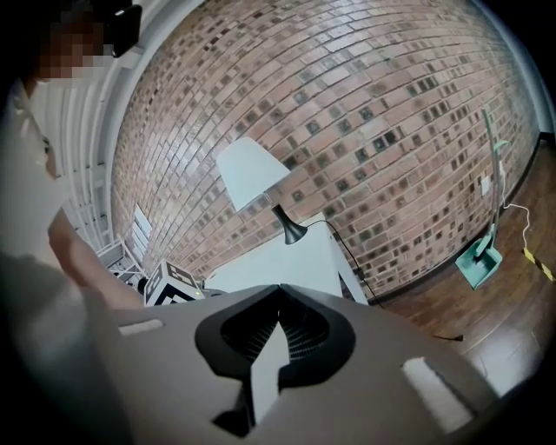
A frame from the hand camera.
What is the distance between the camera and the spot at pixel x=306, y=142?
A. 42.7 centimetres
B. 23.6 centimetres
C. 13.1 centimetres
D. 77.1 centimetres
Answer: A
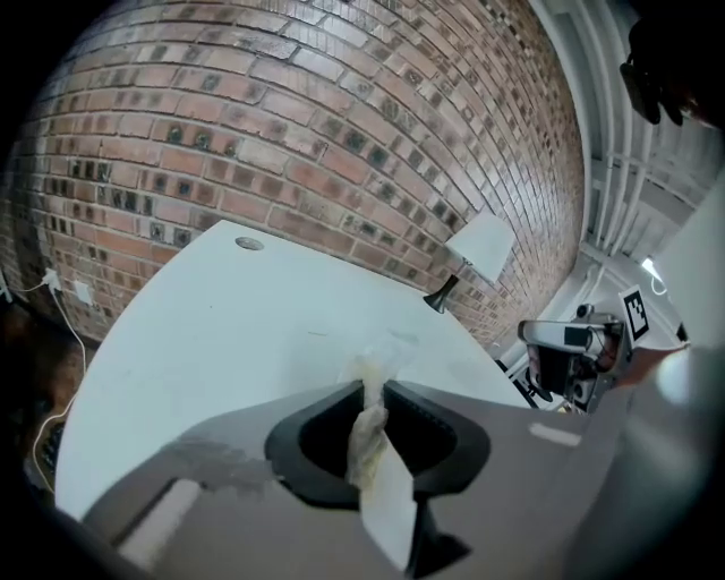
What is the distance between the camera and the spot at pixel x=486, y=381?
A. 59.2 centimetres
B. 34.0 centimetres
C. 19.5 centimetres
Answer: B
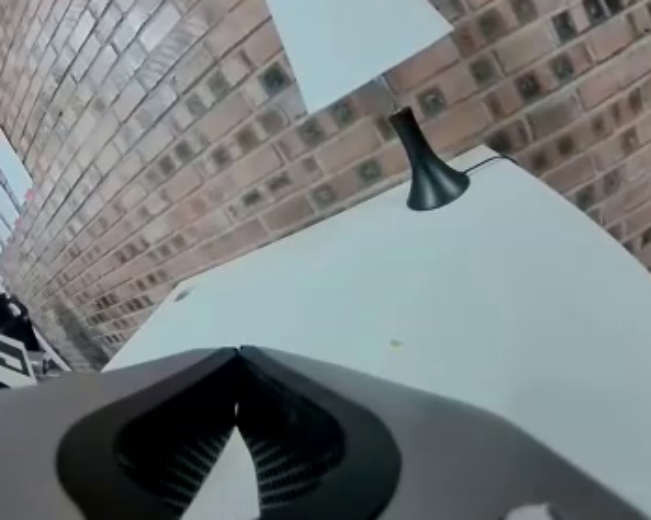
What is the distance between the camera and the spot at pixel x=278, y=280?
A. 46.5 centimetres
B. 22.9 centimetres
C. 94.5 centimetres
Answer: A
